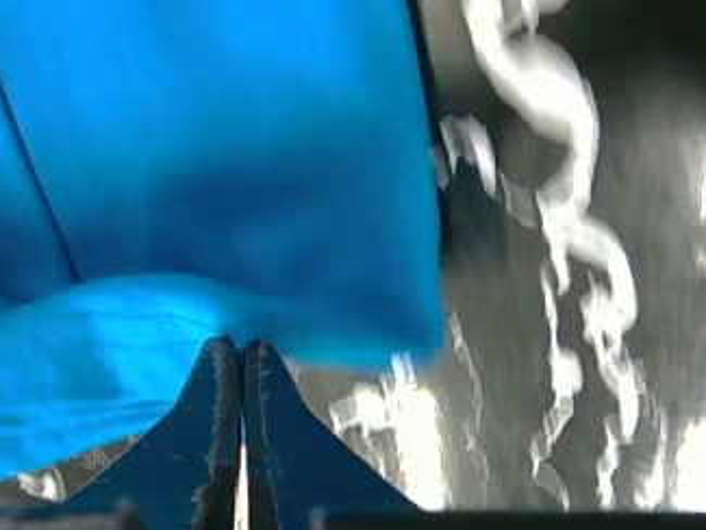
[request] What is the depth value of the spot at (x=528, y=281) in centimetres?
[reply] 20.2 centimetres
[request] At what distance from the camera does the spot at (x=424, y=379) appear in centimetres?
[reply] 22.8 centimetres
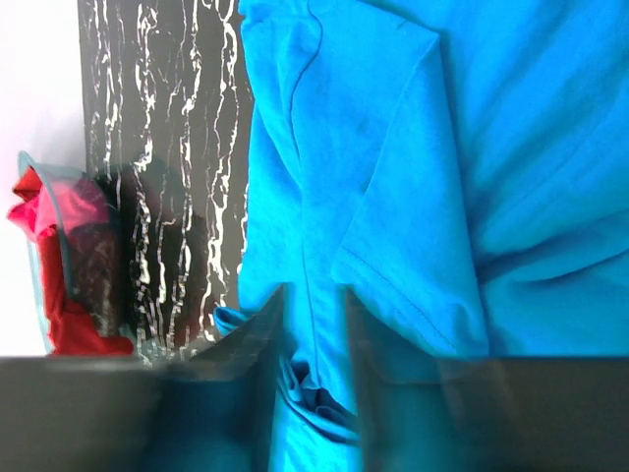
[request] What is the depth value of the spot at (x=56, y=353) in centimetres?
[reply] 42.4 centimetres
[request] At what distance from the camera does the spot at (x=509, y=116) appear in centimetres?
[reply] 13.5 centimetres
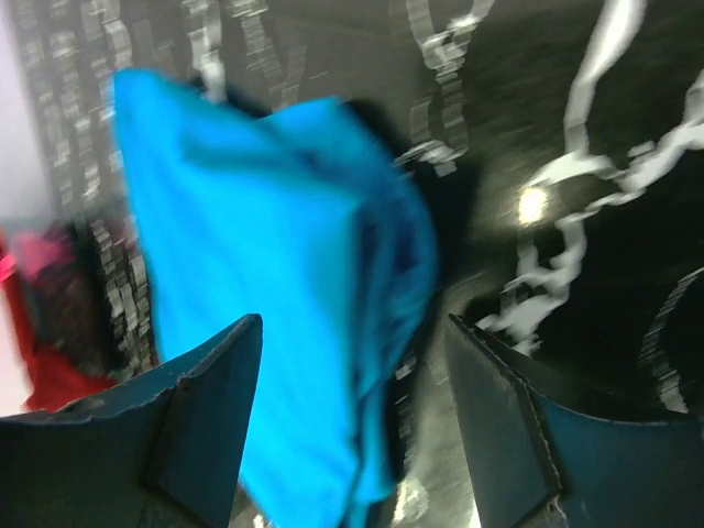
[request] What is the depth value of the spot at (x=39, y=259) in centimetres?
[reply] 49.8 centimetres
[request] At what distance from the camera does the spot at (x=454, y=344) appear in centimetres?
[reply] 13.4 centimetres
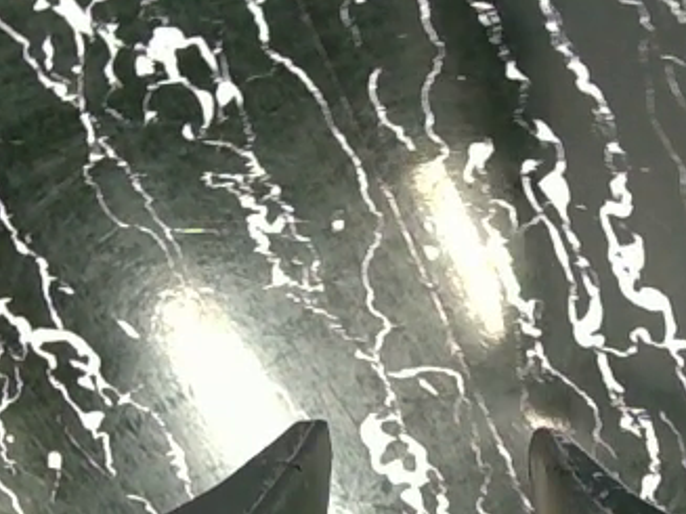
[request] What is the depth value of the spot at (x=515, y=454) in centimetres?
[reply] 40.8 centimetres
[request] At what distance from the camera does the spot at (x=9, y=378) appear in centimetres?
[reply] 33.0 centimetres
